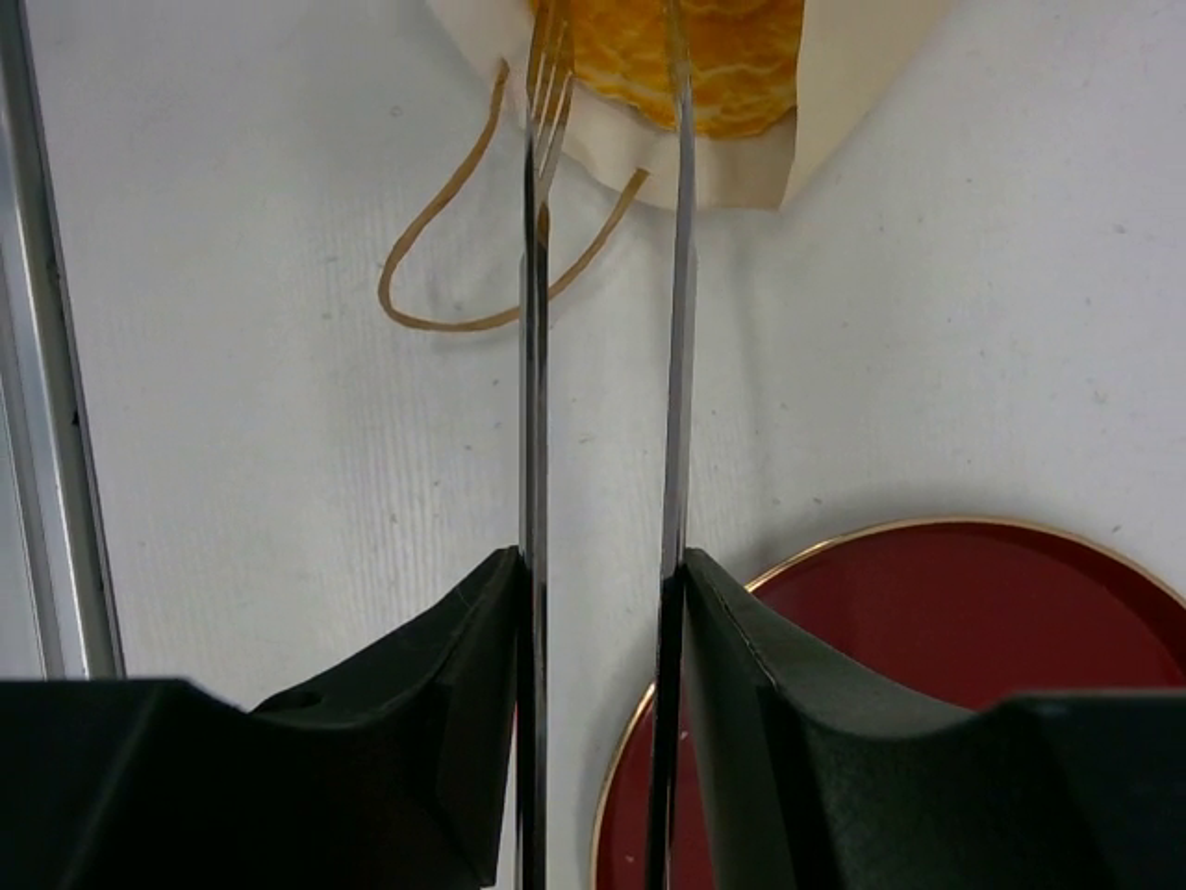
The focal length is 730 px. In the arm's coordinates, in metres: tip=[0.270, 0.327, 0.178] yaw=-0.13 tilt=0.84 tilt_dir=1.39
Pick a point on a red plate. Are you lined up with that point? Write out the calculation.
Red plate: pixel (970, 610)
Going straight down, the gripper lands at: (585, 483)
Gap right in the picture ≈ 0.170 m
Gap up in the picture ≈ -0.056 m
Picture right, in the arm's axes = (cos(yaw), sin(yaw)) = (cos(-0.13), sin(-0.13)) = (0.992, -0.130)
Picture up, in the arm's axes = (-sin(yaw), cos(yaw)) = (0.130, 0.992)
Move = gap right · picture right + gap up · picture up = 0.170 · (0.992, -0.130) + (-0.056) · (0.130, 0.992) = (0.161, -0.078) m
New position = tip + move = (0.270, 0.327) + (0.161, -0.078) = (0.431, 0.249) m
Distance to move = √(0.161² + (-0.078)²) = 0.179 m
Lined up (within 0.02 m)? 0.179 ≥ 0.02, so no
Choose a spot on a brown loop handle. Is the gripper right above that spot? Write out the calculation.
Brown loop handle: pixel (475, 156)
Going straight down, the gripper lands at: (585, 483)
Gap right in the picture ≈ -0.046 m
Gap up in the picture ≈ 0.138 m
Picture right, in the arm's axes = (cos(yaw), sin(yaw)) = (cos(-0.13), sin(-0.13)) = (0.992, -0.130)
Picture up, in the arm's axes = (-sin(yaw), cos(yaw)) = (0.130, 0.992)
Move = gap right · picture right + gap up · picture up = -0.046 · (0.992, -0.130) + 0.138 · (0.130, 0.992) = (-0.028, 0.143) m
New position = tip + move = (0.270, 0.327) + (-0.028, 0.143) = (0.242, 0.470) m
Distance to move = √((-0.028)² + 0.143²) = 0.146 m
Lined up (within 0.02 m)? 0.146 ≥ 0.02, so no
